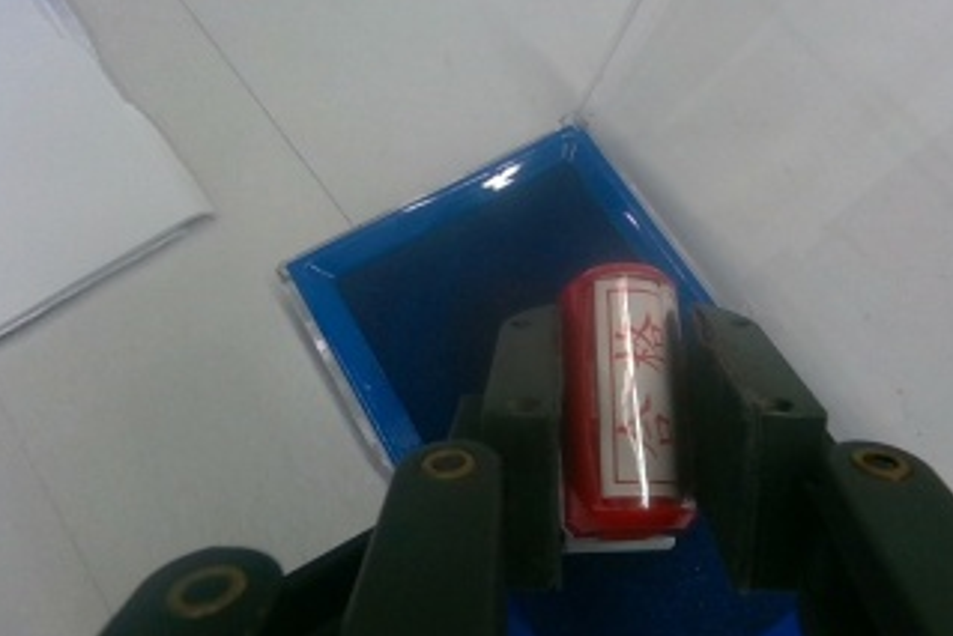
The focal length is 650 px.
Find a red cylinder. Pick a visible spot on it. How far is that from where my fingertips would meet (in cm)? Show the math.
Where the fingertips would meet: at (617, 374), depth ≈ 11.2 cm
Red cylinder: at (625, 503), depth ≈ 9.2 cm
Forward = object depth - fingertip depth = 9.2 - 11.2 = -2.0 cm
Right of the fingertips ≈ 0.0 cm
Down from the fingertips ≈ 1.7 cm
Distance = √(forward² + right² + down²) = √((-2.0)² + 0.0² + 1.7²) = 2.6 cm
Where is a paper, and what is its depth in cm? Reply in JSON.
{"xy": [67, 192], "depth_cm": 16.9}
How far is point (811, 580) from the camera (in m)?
0.075
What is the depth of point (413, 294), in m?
0.152
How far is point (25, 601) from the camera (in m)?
0.137
